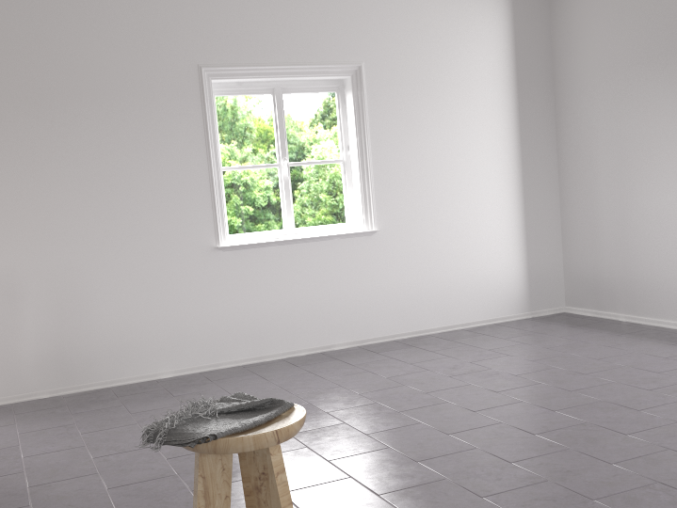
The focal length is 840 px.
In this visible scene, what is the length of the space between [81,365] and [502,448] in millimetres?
3069

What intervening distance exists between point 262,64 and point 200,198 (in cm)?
104

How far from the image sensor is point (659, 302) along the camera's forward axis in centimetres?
603

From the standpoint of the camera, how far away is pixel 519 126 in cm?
677

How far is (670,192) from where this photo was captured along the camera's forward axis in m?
5.83

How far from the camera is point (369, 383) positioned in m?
5.03

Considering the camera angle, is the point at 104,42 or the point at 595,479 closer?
the point at 595,479

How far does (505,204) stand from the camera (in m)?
6.75

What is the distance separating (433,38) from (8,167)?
3217mm

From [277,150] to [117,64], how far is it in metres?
1.28

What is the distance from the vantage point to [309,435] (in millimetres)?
4043

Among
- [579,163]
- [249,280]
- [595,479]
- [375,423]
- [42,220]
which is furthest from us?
[579,163]

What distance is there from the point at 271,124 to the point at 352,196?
2.68ft

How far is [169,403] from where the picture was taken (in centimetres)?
496

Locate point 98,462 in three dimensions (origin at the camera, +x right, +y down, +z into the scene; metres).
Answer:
(-1.13, 0.98, 3.89)

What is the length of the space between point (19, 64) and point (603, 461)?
4162 mm

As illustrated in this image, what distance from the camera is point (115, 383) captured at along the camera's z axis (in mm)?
5578

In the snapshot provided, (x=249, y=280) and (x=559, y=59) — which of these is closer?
(x=249, y=280)

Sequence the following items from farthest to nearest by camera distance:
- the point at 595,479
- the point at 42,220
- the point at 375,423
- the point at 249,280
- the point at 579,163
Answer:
1. the point at 579,163
2. the point at 249,280
3. the point at 42,220
4. the point at 375,423
5. the point at 595,479

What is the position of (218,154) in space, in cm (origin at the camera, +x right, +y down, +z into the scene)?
(-83, -69, 585)

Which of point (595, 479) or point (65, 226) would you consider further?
point (65, 226)

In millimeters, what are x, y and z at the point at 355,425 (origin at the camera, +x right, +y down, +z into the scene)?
(85, 859, 4138)

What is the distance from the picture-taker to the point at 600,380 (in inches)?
182
